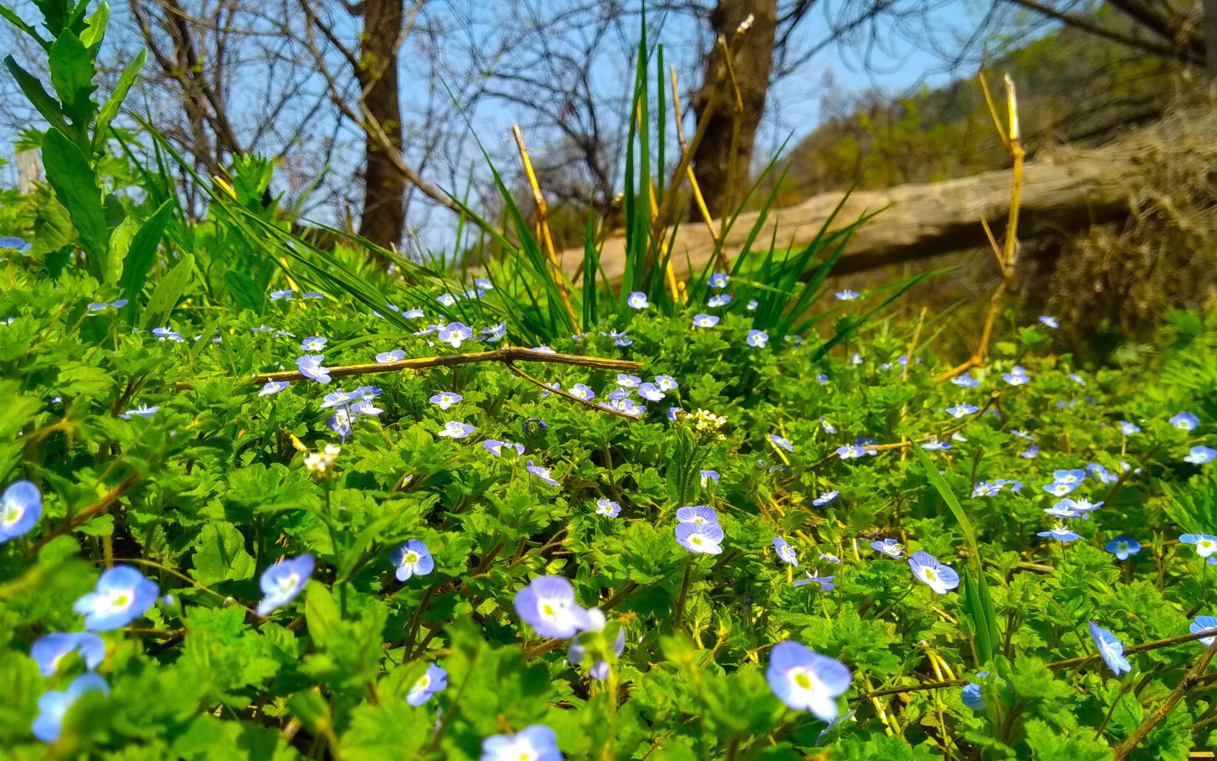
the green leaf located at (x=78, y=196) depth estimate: 309mm
